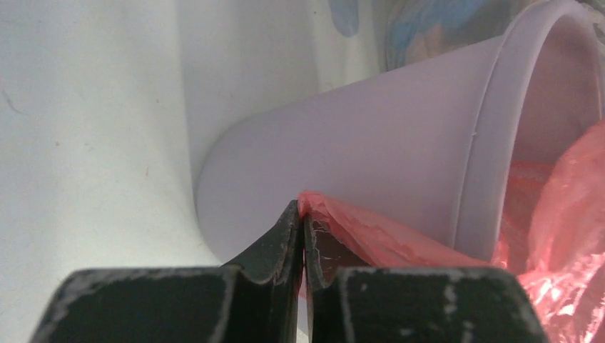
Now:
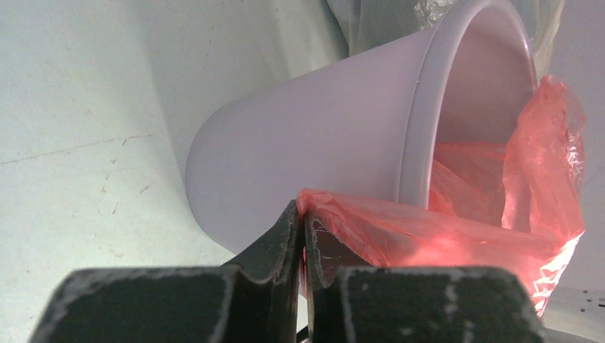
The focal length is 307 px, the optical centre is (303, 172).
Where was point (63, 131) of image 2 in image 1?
[180, 262]
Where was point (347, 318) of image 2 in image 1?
on the gripper
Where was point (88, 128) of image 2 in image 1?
[197, 257]
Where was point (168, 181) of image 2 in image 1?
hidden
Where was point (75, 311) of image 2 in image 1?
on the gripper
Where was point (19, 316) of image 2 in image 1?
out of view
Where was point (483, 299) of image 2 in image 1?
on the gripper
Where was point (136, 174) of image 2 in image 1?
hidden
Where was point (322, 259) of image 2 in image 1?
on the gripper
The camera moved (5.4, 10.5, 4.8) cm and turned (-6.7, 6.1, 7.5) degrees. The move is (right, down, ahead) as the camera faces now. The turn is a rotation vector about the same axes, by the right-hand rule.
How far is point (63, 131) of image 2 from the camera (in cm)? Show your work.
Same point in image 1: (180, 262)
Lens distortion: small
Without the rotation = (180, 262) rotated by (6.7, -6.1, -7.5) degrees = (156, 245)
Disparity in y = 245 - 131 = 114 px
Pixels from centre = 245 - 172 = 73 px
Depth = (focal length * move down - pixels from centre * move ahead) / disparity = (307 * 10.5 - 73 * 4.8) / 114 = (3223.5 - 350.4) / 114 = 2873.1 / 114 = 25.2 cm
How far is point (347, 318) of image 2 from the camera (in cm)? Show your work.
Same point in image 1: it moves with the camera, so can't triangulate
Depth by eye: about 3.1 cm
